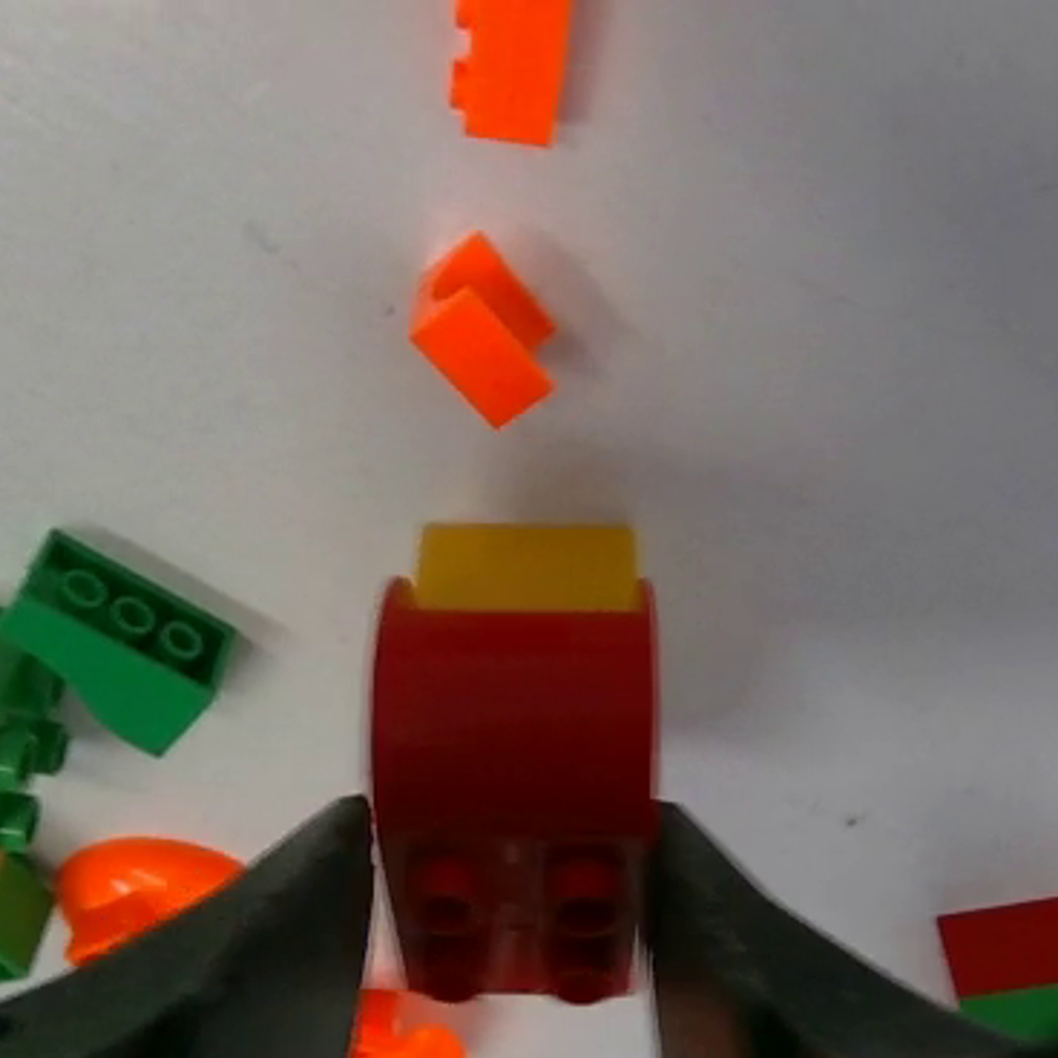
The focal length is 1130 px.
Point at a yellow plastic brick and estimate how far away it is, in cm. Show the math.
Position in the image: (524, 564)
Endpoints: (418, 567), (636, 567)
Size in pixels = 636 - 418 = 218 px
True size ≈ 3.0 cm
Distance from the camera = focal length · true size / size in pixels = 1130 · 3.0 / 218 = 15.6 cm
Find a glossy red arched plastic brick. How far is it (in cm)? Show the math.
Position in the image: (510, 734)
Endpoints: (372, 792), (654, 792)
Size in pixels = 654 - 372 = 282 px
True size ≈ 3.0 cm
Distance from the camera = focal length · true size / size in pixels = 1130 · 3.0 / 282 = 12.0 cm
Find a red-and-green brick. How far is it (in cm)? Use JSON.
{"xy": [1033, 964], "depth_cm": 22.4}
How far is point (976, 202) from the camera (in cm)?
13.1
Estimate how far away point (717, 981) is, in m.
0.09
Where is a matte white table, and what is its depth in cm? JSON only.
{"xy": [1042, 435], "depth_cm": 15.4}
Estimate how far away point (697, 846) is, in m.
0.12
